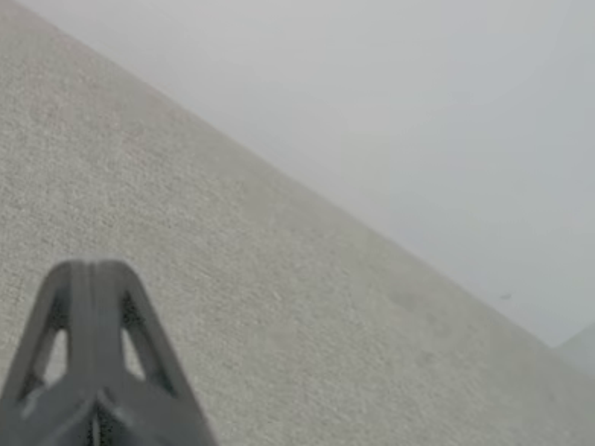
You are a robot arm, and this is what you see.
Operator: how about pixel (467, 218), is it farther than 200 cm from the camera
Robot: no
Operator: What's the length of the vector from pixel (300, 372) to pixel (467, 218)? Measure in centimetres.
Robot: approx. 46.7 cm
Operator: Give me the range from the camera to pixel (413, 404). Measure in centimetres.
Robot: approx. 37.7 cm
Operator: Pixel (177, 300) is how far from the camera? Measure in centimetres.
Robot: approx. 30.4 cm
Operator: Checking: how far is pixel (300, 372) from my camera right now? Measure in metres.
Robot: approx. 0.330 m
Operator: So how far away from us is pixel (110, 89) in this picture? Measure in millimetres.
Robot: approx. 397 mm
